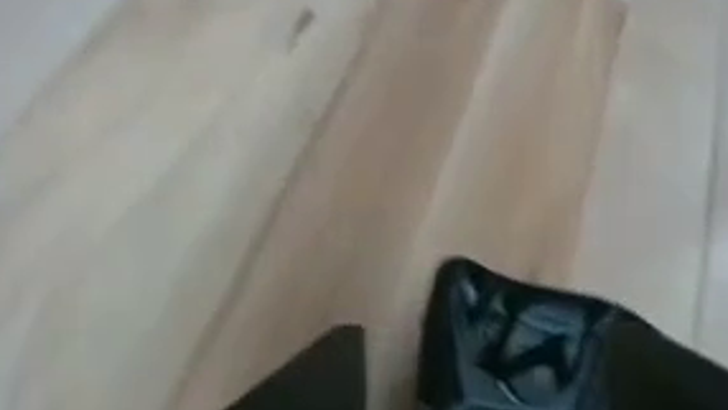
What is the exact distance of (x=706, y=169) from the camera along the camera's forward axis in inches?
10.65

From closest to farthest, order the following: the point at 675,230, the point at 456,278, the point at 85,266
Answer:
the point at 85,266 → the point at 456,278 → the point at 675,230

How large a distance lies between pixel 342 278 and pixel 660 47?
0.17 m

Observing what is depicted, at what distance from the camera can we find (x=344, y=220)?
194mm

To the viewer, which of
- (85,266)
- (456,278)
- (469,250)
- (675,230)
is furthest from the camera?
(675,230)

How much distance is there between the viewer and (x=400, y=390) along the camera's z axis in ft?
0.59

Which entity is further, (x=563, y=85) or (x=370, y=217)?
(x=563, y=85)

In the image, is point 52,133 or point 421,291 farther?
point 421,291

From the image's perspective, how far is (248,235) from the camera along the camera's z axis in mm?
181

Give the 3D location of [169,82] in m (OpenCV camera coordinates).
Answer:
(-0.044, -0.028, 0.190)

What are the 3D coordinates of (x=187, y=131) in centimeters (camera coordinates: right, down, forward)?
(-3.9, -1.6, 18.6)

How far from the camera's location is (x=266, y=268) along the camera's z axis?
0.587 feet

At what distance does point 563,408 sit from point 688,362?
81mm

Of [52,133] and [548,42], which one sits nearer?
[52,133]

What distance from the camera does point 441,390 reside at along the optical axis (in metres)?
0.16

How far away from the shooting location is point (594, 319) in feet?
0.60

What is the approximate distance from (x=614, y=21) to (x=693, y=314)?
111mm

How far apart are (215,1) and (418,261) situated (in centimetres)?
8.2

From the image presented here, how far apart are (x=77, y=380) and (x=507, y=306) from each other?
0.09 metres

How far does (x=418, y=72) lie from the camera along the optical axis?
9.05 inches

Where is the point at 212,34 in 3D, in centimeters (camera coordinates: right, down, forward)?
(-3.6, -4.1, 20.3)

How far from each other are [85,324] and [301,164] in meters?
0.06

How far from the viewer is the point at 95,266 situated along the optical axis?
162 mm
